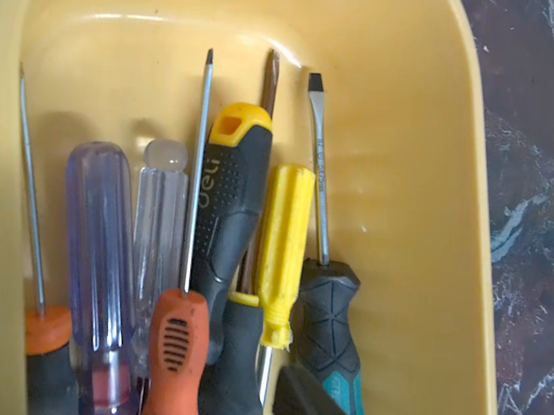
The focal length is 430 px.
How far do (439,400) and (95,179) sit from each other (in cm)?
14.7

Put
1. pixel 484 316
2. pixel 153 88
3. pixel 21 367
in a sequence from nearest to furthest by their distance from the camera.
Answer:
pixel 21 367
pixel 153 88
pixel 484 316

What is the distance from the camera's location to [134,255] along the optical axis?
142 mm

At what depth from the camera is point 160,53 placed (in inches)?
5.98

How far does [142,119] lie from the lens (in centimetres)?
15.0

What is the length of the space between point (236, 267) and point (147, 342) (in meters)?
0.040

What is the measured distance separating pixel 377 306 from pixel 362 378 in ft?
0.094

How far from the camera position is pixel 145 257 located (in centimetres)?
14.5

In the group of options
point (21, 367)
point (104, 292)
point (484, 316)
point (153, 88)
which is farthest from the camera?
point (484, 316)

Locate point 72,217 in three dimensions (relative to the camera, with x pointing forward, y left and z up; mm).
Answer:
(124, 62, -4)

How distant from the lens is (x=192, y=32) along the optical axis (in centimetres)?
16.0

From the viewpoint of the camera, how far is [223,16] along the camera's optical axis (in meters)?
0.165

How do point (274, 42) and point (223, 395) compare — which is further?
point (274, 42)

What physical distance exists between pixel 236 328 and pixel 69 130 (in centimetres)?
9.1

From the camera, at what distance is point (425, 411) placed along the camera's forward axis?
197 millimetres

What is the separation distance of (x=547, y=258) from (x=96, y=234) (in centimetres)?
35.4

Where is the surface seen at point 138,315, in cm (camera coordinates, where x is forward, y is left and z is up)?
(14.1, 4.6, -3.4)

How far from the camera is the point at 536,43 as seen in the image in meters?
0.369

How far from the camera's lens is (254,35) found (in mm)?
182

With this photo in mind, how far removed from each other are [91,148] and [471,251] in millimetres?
134

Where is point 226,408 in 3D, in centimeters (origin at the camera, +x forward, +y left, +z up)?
(16.2, 2.0, -6.5)

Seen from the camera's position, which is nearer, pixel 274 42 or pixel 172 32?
pixel 172 32
